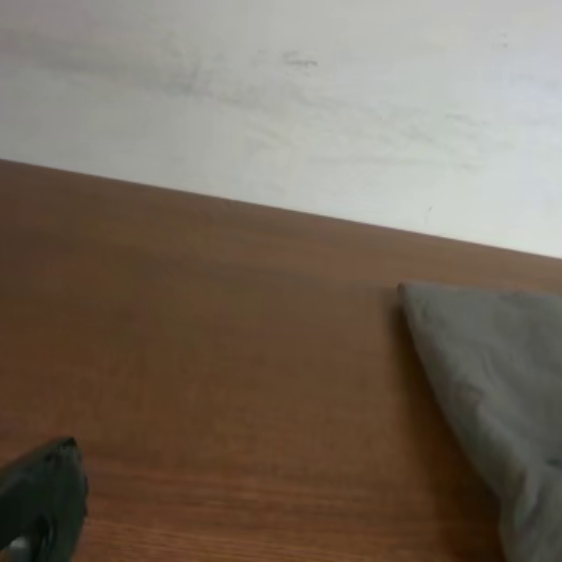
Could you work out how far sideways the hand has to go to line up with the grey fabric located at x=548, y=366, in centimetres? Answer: The lateral move that lines the hand up with the grey fabric located at x=548, y=366 is 17.2 cm right.
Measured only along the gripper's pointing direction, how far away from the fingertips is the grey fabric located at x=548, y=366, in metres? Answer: In the pointing direction, the distance still to close between the jaws and the grey fabric located at x=548, y=366 is 0.265 m.
